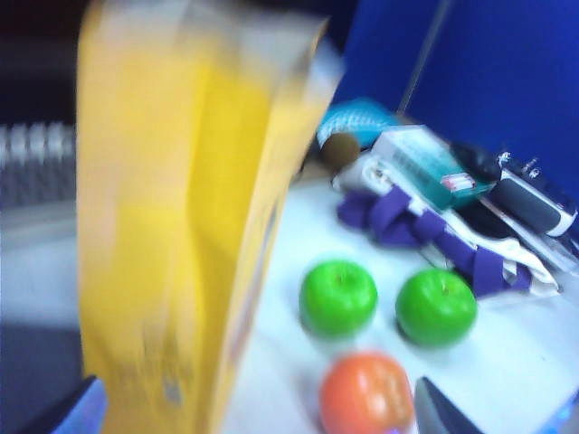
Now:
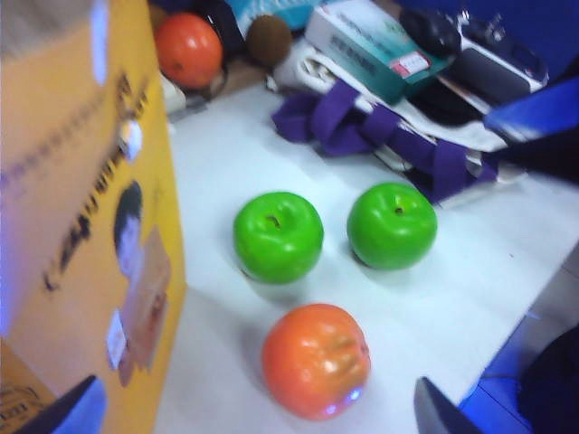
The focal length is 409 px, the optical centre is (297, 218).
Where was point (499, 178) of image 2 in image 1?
[532, 290]
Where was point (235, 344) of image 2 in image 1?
[291, 385]
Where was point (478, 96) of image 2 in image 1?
[513, 219]
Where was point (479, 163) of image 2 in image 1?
[514, 272]
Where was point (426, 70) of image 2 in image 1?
[470, 189]
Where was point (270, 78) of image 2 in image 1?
[335, 180]
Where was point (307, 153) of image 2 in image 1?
[361, 241]
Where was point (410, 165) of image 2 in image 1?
[452, 265]
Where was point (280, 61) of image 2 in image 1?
[345, 169]
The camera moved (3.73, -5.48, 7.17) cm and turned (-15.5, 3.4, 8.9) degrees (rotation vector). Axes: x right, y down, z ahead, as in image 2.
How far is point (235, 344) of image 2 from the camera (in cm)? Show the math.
In image 1: (291, 385)
Lens distortion: small
Corrected for the turn = (291, 385) rotated by (15.5, -3.4, -8.9) degrees = (284, 267)
Shift in y = 267 − 344 = -77 px
Pixels from centre = 267 − 218 = 49 px
Depth = (focal length × move down − pixels from centre × move ahead) / shift = (409 × (-5.48) − 49 × 7.17) / (-77) = (-2241.32 − 351.33) / (-77) = -2592.65 / (-77) = 33.7 cm
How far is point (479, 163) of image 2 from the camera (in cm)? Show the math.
In image 1: (514, 272)
Lens distortion: small
Corrected for the turn = (514, 272) rotated by (15.5, -3.4, -8.9) degrees = (483, 129)
Shift in y = 129 − 163 = -34 px
Pixels from centre = 129 − 218 = -89 px
Depth = (focal length × move down − pixels from centre × move ahead) / shift = (409 × (-5.48) − (-89) × 7.17) / (-34) = (-2241.32 − (-638.13)) / (-34) = -1603.19 / (-34) = 47.2 cm
